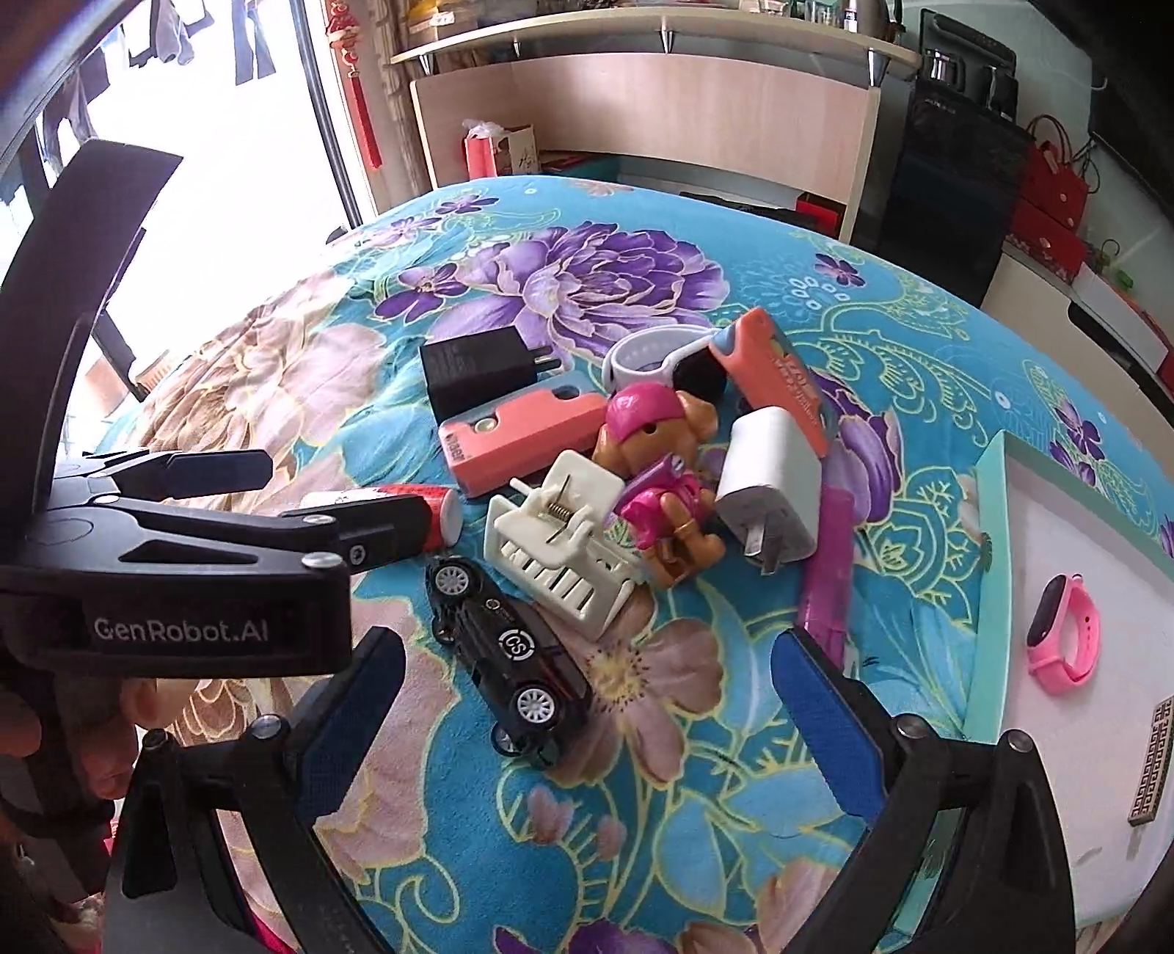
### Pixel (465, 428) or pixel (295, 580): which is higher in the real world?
Pixel (295, 580).

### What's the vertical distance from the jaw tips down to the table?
2.1cm.

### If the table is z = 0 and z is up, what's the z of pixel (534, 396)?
1.7cm.

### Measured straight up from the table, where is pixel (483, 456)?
1.7cm.

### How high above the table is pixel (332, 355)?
0.0cm.

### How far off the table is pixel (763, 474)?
3.6cm.

